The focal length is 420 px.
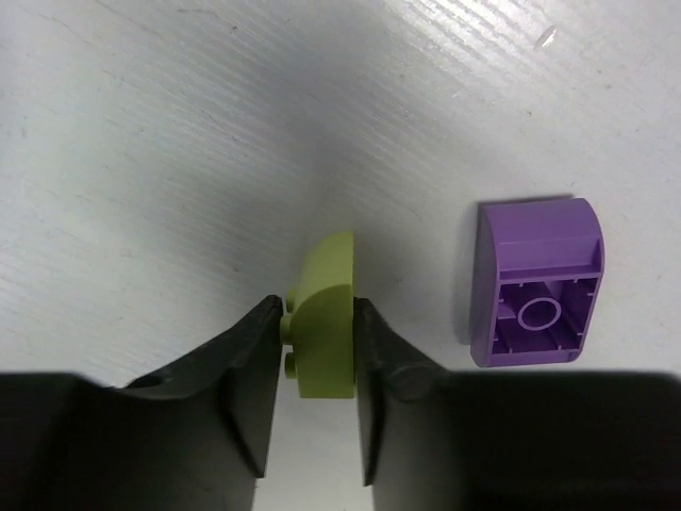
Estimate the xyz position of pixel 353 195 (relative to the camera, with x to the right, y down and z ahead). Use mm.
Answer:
(7, -21, 136)

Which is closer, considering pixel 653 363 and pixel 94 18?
pixel 94 18

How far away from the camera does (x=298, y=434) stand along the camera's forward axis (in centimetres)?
20.0

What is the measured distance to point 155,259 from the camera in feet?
0.494

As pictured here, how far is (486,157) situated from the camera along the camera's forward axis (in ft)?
0.419

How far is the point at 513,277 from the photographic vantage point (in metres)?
0.124

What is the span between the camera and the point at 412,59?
0.114m

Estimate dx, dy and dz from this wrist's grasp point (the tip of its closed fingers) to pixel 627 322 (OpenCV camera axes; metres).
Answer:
(0.119, 0.007, 0.010)

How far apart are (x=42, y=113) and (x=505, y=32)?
13.6 cm

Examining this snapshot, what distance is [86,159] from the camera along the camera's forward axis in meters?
0.132

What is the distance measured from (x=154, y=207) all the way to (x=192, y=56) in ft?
0.165

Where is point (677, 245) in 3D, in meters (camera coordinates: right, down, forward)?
(0.118, -0.005, 0.142)

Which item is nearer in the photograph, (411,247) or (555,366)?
(411,247)

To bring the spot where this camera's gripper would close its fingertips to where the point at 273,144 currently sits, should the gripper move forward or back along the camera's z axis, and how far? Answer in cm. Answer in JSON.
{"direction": "back", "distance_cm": 2.2}

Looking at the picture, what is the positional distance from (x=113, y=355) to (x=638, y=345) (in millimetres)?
216

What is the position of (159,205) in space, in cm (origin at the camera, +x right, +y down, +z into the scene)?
(-5.8, -1.8, 14.0)

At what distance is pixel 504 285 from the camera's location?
0.133 meters

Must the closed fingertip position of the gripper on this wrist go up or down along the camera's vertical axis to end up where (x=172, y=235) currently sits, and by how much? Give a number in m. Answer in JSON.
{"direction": "up", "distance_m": 0.025}

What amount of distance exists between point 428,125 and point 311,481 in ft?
0.622

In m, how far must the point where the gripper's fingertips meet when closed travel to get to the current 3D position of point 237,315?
0.035

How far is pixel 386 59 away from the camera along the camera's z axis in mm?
114

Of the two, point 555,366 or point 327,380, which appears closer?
point 327,380

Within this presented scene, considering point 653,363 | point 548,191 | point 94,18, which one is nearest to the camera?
point 94,18

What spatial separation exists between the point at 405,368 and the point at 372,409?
0.041 feet

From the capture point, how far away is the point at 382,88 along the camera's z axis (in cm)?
11.8

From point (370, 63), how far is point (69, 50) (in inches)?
3.31

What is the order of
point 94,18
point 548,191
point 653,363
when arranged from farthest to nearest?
point 653,363 → point 548,191 → point 94,18
